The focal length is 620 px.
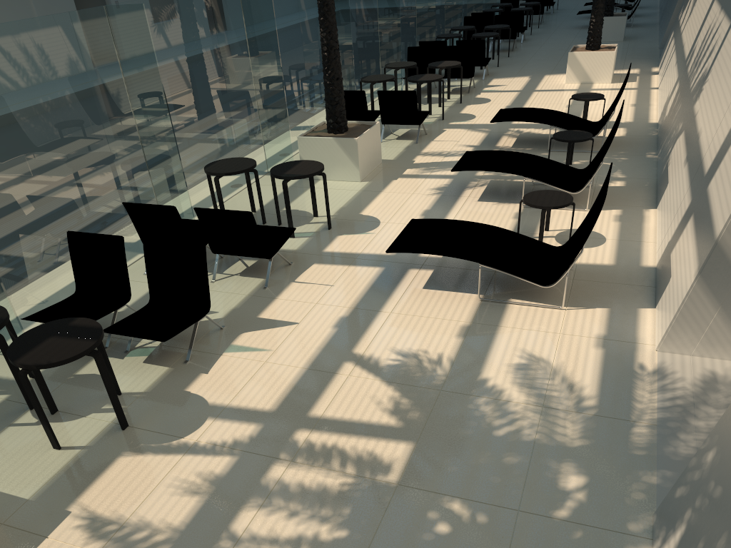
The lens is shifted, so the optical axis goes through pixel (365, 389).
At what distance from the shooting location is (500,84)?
1472 cm

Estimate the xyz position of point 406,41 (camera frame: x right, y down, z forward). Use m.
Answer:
(1.02, -8.67, 15.46)

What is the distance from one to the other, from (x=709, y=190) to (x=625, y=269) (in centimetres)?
131

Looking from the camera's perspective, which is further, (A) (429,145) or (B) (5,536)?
(A) (429,145)

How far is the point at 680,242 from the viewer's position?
5866mm

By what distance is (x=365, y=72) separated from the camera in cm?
1338

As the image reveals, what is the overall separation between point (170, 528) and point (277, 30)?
8792 millimetres

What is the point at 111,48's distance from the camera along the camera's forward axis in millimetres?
6823

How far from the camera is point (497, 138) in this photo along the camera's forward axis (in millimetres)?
11058

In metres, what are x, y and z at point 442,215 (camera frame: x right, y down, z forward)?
(1.03, -2.32, 8.26)

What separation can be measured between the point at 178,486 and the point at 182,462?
0.84 feet

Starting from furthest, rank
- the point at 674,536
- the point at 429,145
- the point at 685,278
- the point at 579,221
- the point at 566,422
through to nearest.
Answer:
the point at 429,145 > the point at 579,221 > the point at 685,278 > the point at 566,422 > the point at 674,536

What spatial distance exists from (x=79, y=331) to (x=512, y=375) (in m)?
3.47

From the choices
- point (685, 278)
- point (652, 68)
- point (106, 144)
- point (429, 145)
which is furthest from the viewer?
point (652, 68)

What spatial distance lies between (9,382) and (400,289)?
388 cm

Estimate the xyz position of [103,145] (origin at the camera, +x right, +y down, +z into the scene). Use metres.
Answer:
(-2.92, -2.72, 6.94)

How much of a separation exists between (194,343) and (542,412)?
3.30 meters

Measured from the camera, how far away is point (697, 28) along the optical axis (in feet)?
33.8

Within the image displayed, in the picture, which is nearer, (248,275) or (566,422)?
(566,422)

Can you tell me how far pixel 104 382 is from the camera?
4711 millimetres

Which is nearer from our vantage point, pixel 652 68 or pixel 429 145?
pixel 429 145

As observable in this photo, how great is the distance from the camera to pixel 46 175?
6.30 meters

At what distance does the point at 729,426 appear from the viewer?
322cm
